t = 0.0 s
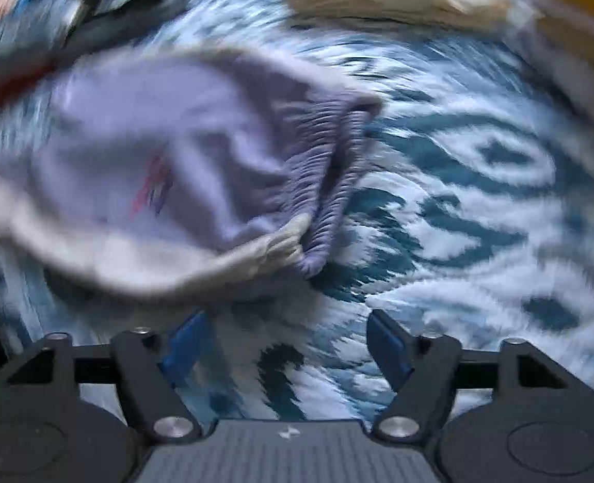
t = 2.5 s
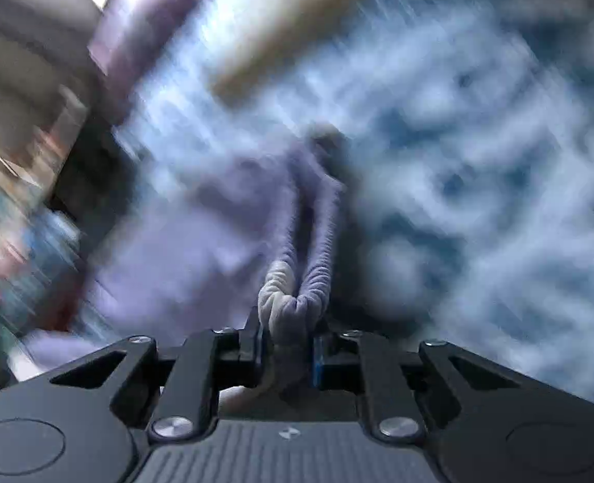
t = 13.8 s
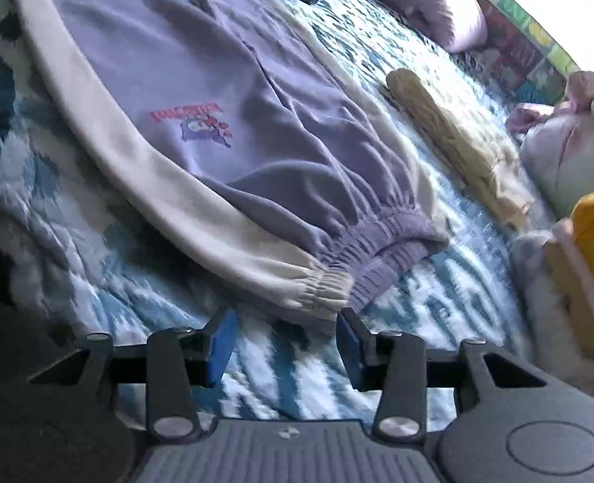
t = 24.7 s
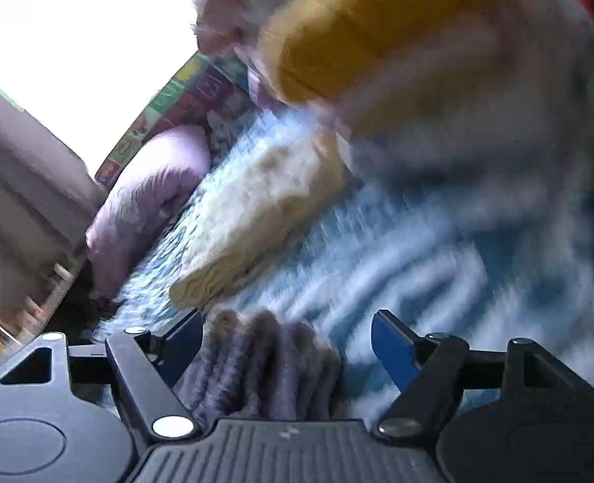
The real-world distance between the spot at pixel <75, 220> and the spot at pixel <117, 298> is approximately thirty-five inches.
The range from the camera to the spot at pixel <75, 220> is seventy-four inches.
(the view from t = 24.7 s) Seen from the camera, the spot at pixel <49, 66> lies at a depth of sixty-two inches.
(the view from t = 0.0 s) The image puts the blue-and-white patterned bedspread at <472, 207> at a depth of nine inches.
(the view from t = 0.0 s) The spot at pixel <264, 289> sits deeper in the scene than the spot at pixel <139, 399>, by six inches.
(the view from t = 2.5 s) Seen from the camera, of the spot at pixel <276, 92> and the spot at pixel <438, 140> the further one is the spot at pixel <276, 92>.
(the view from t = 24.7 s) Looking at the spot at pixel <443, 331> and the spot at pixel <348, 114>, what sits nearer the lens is the spot at pixel <443, 331>.
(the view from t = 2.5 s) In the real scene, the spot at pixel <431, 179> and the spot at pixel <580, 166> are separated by three inches, point to point.
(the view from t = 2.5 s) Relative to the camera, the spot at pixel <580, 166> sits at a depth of five inches.
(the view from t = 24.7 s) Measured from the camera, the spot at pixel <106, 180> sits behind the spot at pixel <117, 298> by twenty-two inches.
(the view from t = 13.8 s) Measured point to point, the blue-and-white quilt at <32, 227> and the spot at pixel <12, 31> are eight inches apart.
